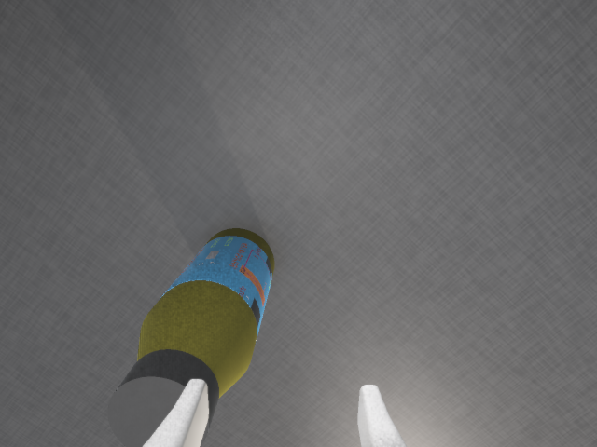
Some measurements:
Looking through the camera, the bottle at x=196, y=333 is about 128 mm away.
The z-distance from the camera to pixel x=217, y=115 is 205 mm.
As the crow flies, the bottle at x=196, y=333 to pixel x=585, y=200 is 216 mm.
